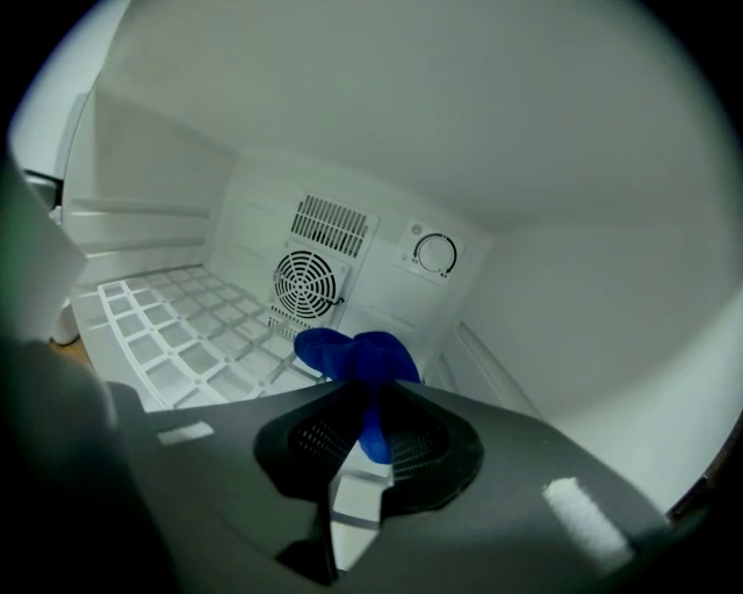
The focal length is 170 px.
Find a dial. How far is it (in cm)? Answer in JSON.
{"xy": [433, 254], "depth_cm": 17.7}
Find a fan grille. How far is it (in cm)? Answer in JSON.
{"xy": [307, 283], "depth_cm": 18.9}
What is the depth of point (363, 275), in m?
0.192
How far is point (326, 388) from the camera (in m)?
0.088
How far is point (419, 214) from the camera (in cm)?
16.9
